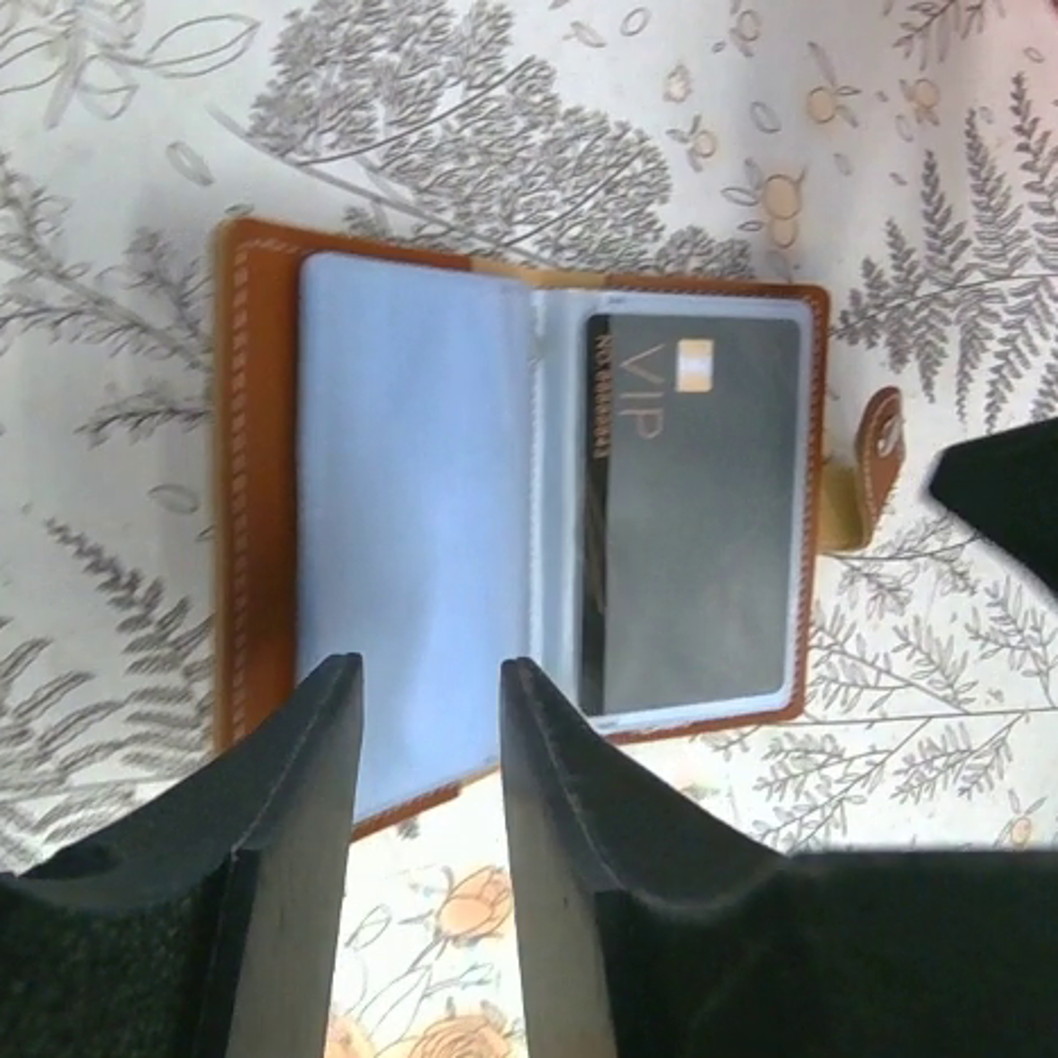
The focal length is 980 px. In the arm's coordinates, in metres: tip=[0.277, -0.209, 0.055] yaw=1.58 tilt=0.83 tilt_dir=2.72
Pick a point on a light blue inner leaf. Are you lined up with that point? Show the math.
Light blue inner leaf: pixel (411, 476)
Going straight down, the gripper lands at: (387, 649)
Gap right in the image: about 0.004 m
Gap up in the image: about 0.029 m
Image right, in the arm's axes = (cos(yaw), sin(yaw)) = (cos(1.58), sin(1.58)) = (-0.009, 1.000)
Image up, in the arm's axes = (-sin(yaw), cos(yaw)) = (-1.000, -0.009)
Move = gap right * image right + gap up * image up = 0.004 * (-0.009, 1.000) + 0.029 * (-1.000, -0.009) = (-0.029, 0.004) m
New position = tip + move = (0.277, -0.209) + (-0.029, 0.004) = (0.248, -0.205) m
Distance to move = sqrt((-0.029)^2 + 0.004^2) = 0.029 m
Lined up (within 0.02 m)? 0.029 >= 0.02, so no
